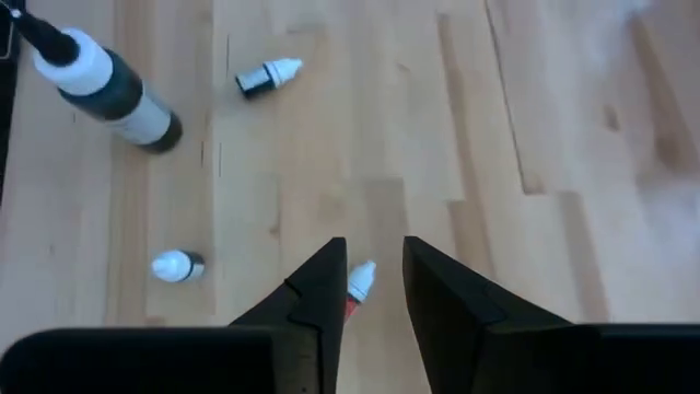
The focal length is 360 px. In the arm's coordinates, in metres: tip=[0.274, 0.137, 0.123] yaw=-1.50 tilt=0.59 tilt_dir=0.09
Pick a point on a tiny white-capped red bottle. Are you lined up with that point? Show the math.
Tiny white-capped red bottle: at (359, 280)
Going straight down, the gripper lands at: (367, 269)
Gap right in the picture ≈ -0.005 m
Gap up in the picture ≈ -0.007 m
Picture right, in the arm's axes = (cos(yaw), sin(yaw)) = (cos(-1.50), sin(-1.50)) = (0.071, -0.997)
Picture up, in the arm's axes = (-sin(yaw), cos(yaw)) = (0.997, 0.071)
Move = gap right × picture right + gap up × picture up = -0.005 × (0.071, -0.997) + (-0.007) × (0.997, 0.071) = (-0.007, 0.004) m
Target = tip + move = (0.274, 0.137) + (-0.007, 0.004) = (0.267, 0.141) m
Distance to move = √((-0.007)² + 0.004²) = 0.008 m
Lined up (within 0.02 m)? 0.008 < 0.02, so yes
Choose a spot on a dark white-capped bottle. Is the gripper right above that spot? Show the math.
Dark white-capped bottle: at (109, 81)
Going straight down, the gripper lands at: (367, 269)
Gap right in the picture ≈ -0.129 m
Gap up in the picture ≈ 0.087 m
Picture right, in the arm's axes = (cos(yaw), sin(yaw)) = (cos(-1.50), sin(-1.50)) = (0.071, -0.997)
Picture up, in the arm's axes = (-sin(yaw), cos(yaw)) = (0.997, 0.071)
Move = gap right × picture right + gap up × picture up = -0.129 × (0.071, -0.997) + 0.087 × (0.997, 0.071) = (0.078, 0.135) m
Target = tip + move = (0.274, 0.137) + (0.078, 0.135) = (0.352, 0.272) m
Distance to move = √(0.078² + 0.135²) = 0.156 m
Lined up (within 0.02 m)? 0.156 ≥ 0.02, so no
